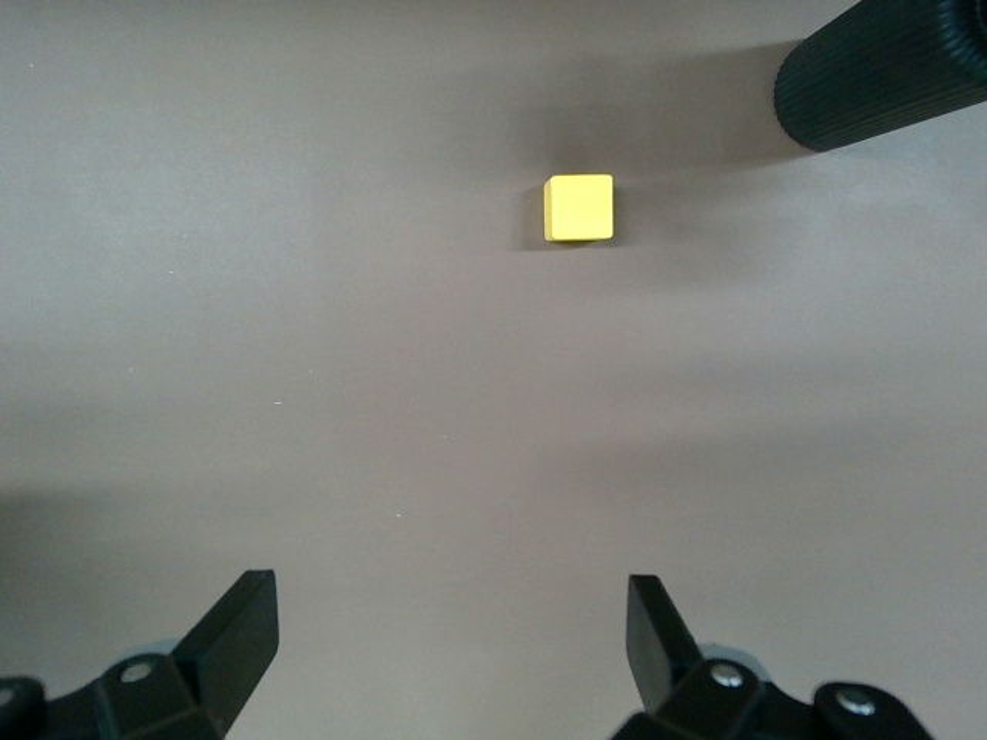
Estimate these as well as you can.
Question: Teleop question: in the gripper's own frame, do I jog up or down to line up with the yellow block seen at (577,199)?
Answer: up

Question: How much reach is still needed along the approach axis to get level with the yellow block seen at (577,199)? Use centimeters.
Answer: 32.5 centimeters

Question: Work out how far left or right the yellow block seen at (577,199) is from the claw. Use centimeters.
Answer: right by 7.7 centimeters

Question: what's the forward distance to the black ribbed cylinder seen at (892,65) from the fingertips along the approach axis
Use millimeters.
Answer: 234 millimeters

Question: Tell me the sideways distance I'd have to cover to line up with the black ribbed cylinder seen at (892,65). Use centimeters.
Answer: right by 26.2 centimeters

